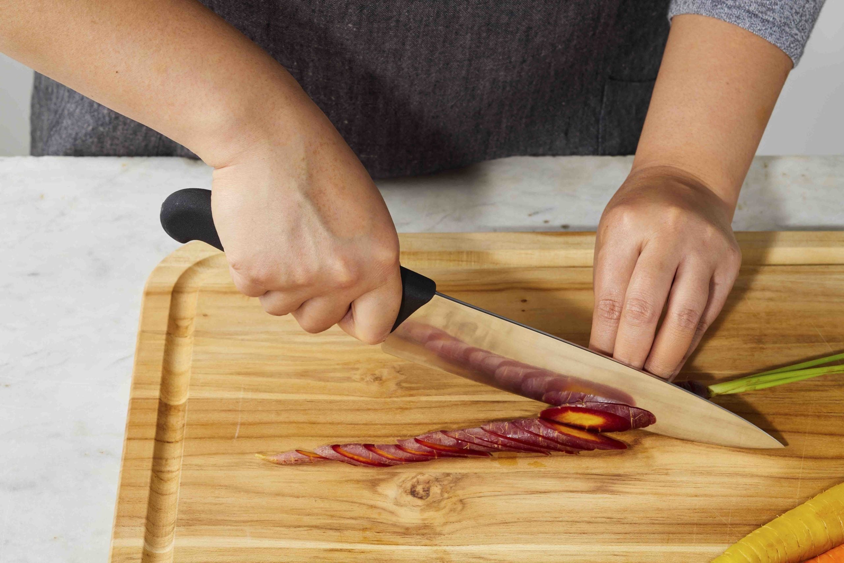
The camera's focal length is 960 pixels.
the depth at the black knife handle?
A) 441 mm
B) 117 mm
C) 227 mm
D) 60 mm

A) 441 mm

depth of the spot at pixel 834,283
A) 585 mm
B) 1088 mm

A) 585 mm

i need the depth for the chef's knife
A) 493 mm
B) 1001 mm

A) 493 mm

